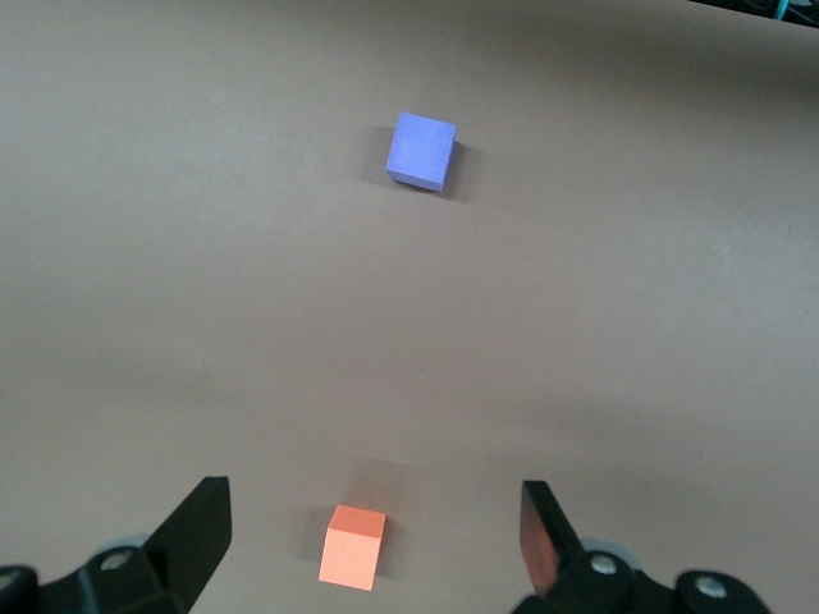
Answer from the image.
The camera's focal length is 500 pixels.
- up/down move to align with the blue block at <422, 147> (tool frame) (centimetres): up by 18.2
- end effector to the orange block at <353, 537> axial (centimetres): 35.9
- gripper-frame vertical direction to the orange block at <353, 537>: down
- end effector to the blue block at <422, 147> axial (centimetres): 35.9
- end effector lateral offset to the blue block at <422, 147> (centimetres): right by 2.4
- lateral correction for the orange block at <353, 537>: left
